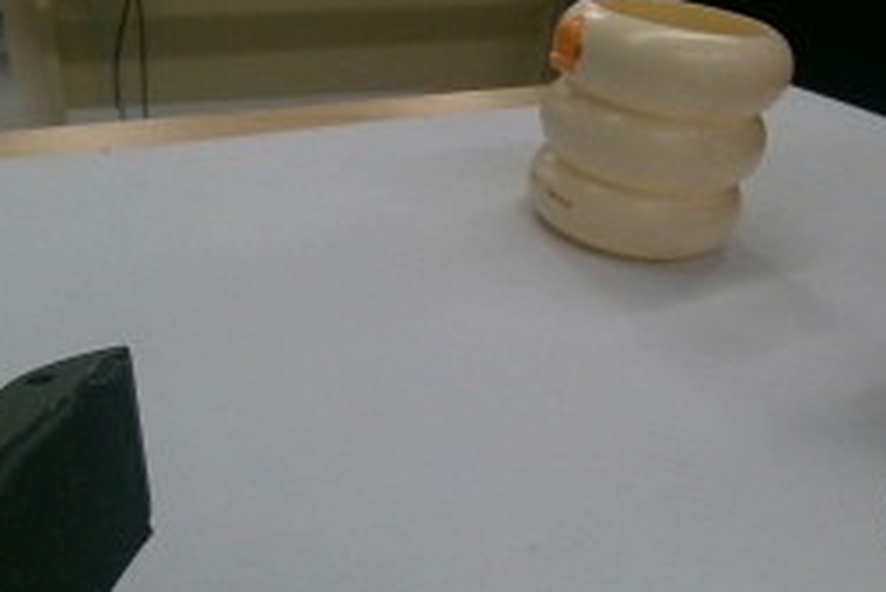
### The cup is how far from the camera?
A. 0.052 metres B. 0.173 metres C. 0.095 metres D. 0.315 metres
D. 0.315 metres

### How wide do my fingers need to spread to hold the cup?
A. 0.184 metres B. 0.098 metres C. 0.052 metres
B. 0.098 metres

